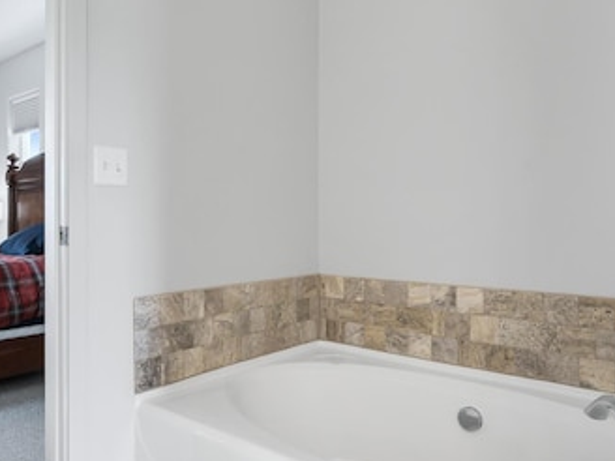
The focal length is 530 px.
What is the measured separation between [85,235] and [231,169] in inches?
26.2

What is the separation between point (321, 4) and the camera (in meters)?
2.43

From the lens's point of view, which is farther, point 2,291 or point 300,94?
point 2,291

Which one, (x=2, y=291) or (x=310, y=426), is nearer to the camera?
(x=310, y=426)

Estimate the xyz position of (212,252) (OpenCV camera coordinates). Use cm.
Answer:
(-36, 8, 196)

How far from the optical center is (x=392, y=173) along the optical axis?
2229 mm

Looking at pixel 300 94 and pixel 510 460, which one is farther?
pixel 300 94

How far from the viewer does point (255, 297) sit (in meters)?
2.13

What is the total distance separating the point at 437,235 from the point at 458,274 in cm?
17

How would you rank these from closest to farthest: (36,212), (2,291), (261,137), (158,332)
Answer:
(158,332) → (261,137) → (2,291) → (36,212)

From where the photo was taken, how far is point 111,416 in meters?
1.62

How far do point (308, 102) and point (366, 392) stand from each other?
1258 mm

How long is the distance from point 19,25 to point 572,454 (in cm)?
458

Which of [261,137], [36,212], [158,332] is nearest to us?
[158,332]

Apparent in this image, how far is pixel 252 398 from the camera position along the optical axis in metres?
1.92

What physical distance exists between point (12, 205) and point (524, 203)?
14.8 feet

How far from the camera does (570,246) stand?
1860 millimetres

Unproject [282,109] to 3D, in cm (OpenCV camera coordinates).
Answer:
(-12, -51, 224)

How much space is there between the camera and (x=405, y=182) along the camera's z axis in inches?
86.5

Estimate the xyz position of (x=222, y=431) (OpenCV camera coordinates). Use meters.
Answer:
(-0.24, 0.56, 1.45)

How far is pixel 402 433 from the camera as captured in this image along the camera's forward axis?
1966 millimetres

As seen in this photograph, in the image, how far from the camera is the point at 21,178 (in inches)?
179

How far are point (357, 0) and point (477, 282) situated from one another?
1277 millimetres
